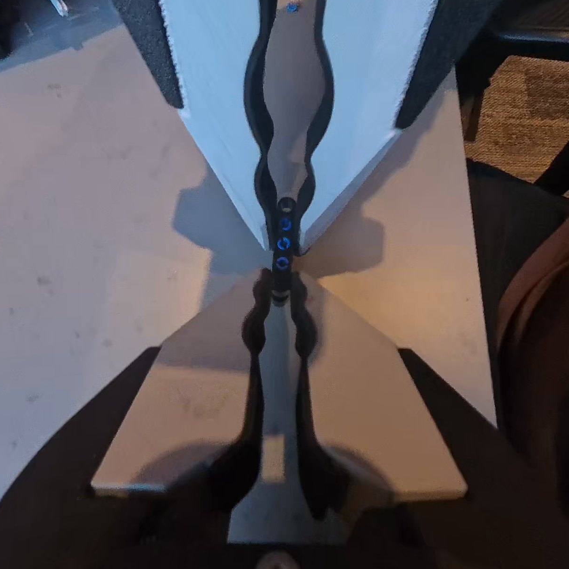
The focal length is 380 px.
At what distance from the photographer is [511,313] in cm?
27.0

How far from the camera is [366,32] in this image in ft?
0.305

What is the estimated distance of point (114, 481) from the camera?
62 mm

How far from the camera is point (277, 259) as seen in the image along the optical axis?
147 millimetres

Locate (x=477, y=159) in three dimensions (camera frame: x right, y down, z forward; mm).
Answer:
(502, -318, 1017)

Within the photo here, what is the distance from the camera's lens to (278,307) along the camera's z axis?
0.165 metres

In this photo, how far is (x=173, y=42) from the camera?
10.0cm

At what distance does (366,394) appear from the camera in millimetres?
80

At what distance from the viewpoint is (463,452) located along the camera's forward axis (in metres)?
0.068

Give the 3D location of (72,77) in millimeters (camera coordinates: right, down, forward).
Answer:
(-102, -98, 190)

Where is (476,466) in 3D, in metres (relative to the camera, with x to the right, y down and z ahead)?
(0.034, 0.033, 0.066)

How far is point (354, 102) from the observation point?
105mm
